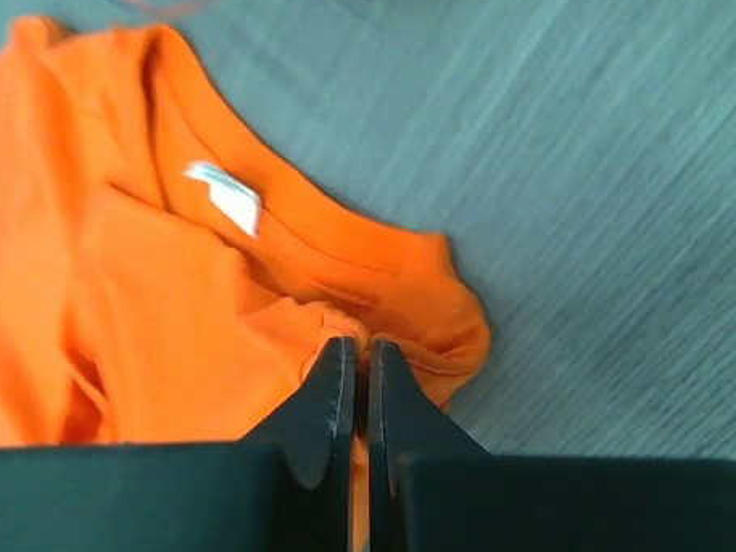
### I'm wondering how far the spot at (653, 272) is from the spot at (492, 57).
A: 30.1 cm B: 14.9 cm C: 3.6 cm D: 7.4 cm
D

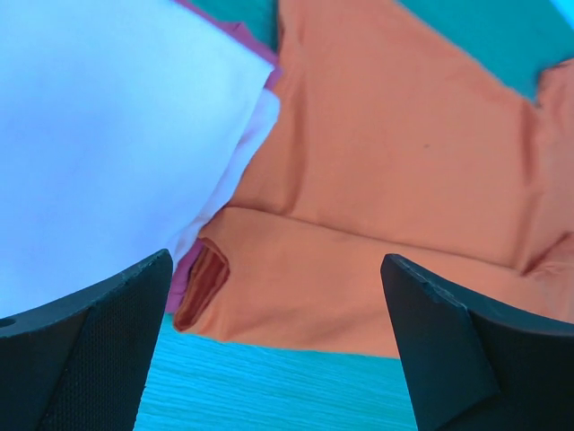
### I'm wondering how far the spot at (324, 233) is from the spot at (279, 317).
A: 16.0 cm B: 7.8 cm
B

